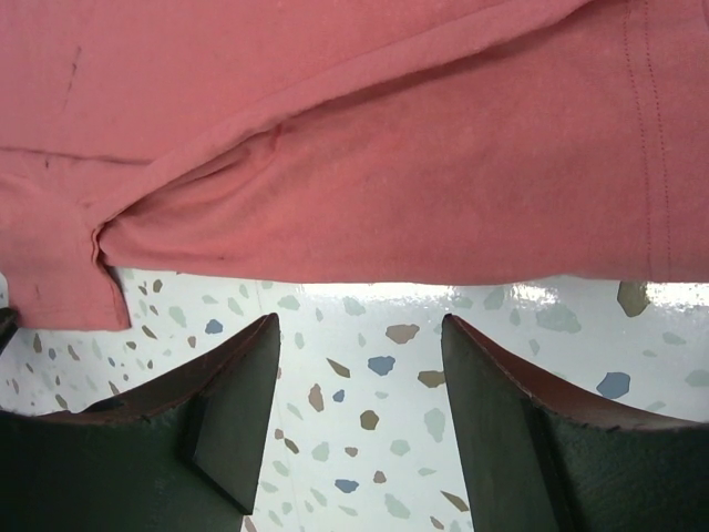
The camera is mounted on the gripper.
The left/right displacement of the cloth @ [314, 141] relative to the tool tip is 0.03 m left.
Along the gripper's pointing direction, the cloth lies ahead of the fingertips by 0.13 m.
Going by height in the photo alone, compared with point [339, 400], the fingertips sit higher.
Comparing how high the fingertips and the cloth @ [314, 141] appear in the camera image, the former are lower.
